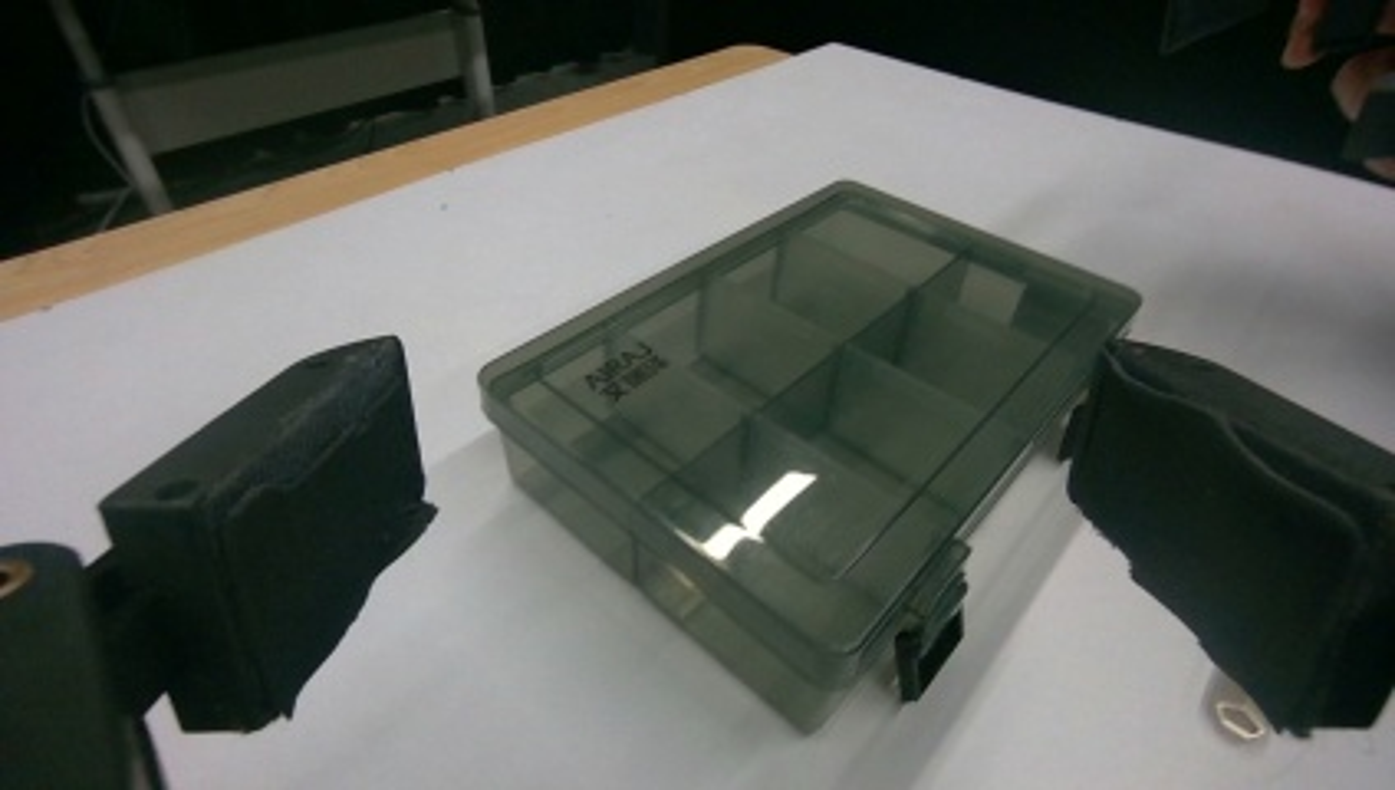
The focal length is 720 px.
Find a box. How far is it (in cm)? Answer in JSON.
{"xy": [814, 422], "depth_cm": 24.9}
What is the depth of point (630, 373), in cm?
21.9
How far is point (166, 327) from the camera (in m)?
0.297
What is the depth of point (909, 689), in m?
0.181
